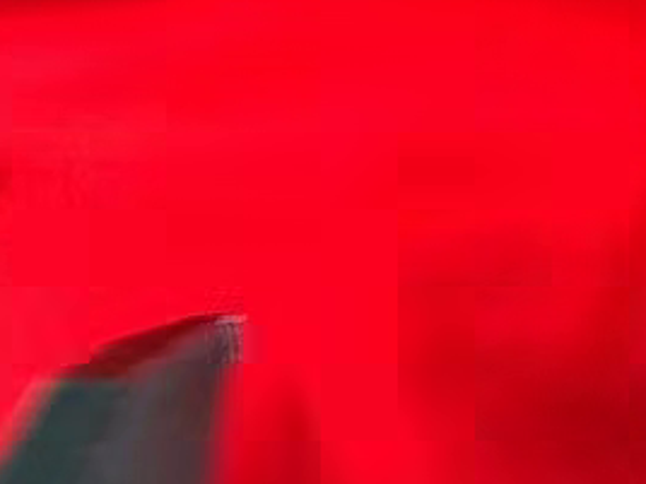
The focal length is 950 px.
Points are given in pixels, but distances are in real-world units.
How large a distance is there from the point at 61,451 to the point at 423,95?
69 millimetres

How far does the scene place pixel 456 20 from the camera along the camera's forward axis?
123 millimetres

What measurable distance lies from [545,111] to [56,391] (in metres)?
0.065

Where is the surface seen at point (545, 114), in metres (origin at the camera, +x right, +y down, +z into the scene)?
(0.027, -0.016, 0.113)

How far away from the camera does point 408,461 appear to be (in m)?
0.106

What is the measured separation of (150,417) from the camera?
0.266 ft

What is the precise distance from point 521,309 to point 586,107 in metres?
0.026

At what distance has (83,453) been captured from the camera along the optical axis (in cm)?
7.1

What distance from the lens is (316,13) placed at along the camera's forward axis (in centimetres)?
13.6

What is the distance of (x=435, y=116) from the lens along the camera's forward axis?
0.396 feet

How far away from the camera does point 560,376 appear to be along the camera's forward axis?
3.99 inches

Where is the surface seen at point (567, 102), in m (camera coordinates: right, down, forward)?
(0.030, -0.017, 0.112)

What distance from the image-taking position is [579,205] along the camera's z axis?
0.350 feet

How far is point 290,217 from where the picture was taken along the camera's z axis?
12.6 centimetres

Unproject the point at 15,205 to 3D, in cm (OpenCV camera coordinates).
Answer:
(-4.6, -0.5, 15.2)
